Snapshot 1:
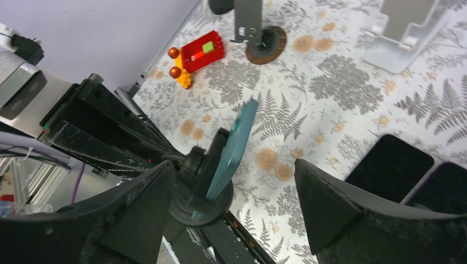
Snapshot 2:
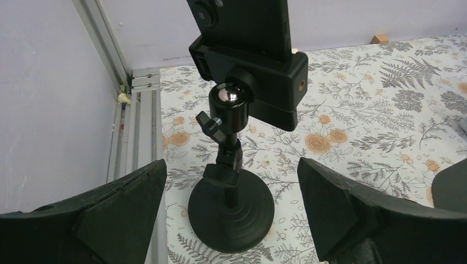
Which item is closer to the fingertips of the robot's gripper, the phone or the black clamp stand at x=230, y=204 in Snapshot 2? phone
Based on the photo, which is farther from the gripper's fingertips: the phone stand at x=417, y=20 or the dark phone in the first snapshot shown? phone stand
